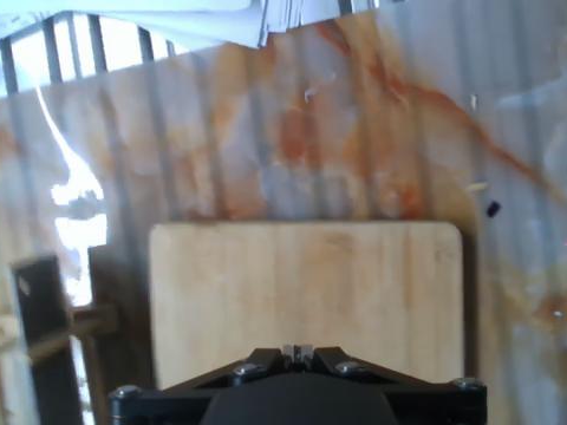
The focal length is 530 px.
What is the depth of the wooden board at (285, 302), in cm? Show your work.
Actual size ≈ 23.4 cm
Opposite edges: (152, 306), (462, 299)
Size in pixels = √((462 - 152)² + (306 - 299)²) = 310 px
Distance from the camera = focal length × actual size / size in pixels = 530 × 23.4 / 310 = 40.0 cm
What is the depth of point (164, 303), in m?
0.414
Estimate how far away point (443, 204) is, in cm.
40.1
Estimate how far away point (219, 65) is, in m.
0.416
